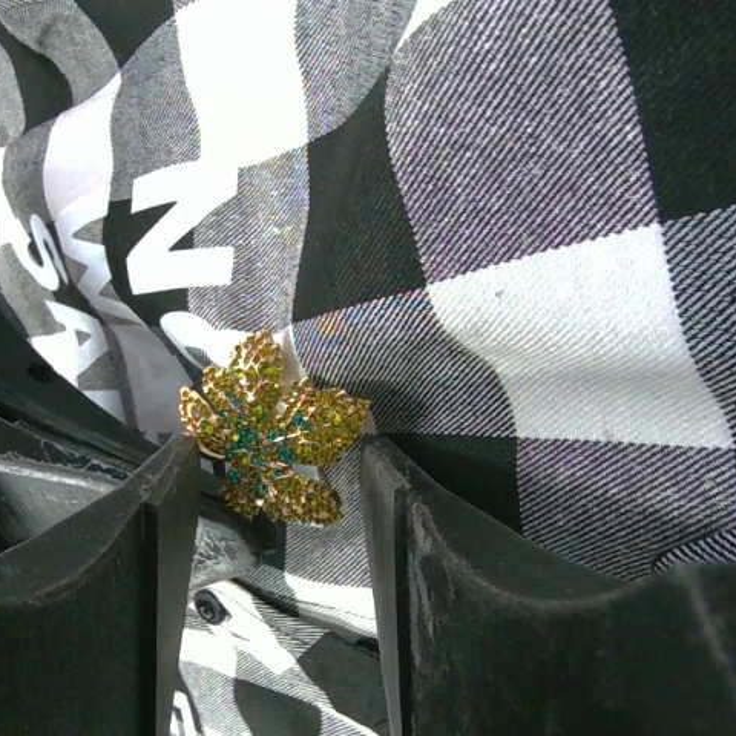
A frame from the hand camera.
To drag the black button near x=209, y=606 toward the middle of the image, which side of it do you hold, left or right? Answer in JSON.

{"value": "right"}

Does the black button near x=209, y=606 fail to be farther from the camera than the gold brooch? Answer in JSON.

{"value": "no"}

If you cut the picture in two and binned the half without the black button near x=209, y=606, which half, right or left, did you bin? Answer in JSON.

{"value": "right"}

